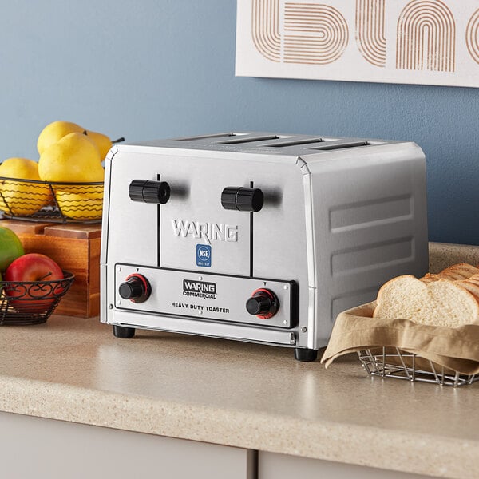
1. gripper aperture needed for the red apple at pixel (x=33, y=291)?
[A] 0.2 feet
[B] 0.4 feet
A
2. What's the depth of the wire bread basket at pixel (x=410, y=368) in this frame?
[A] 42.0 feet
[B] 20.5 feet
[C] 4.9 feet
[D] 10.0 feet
C
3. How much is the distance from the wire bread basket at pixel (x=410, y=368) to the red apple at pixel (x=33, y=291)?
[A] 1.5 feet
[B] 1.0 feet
A
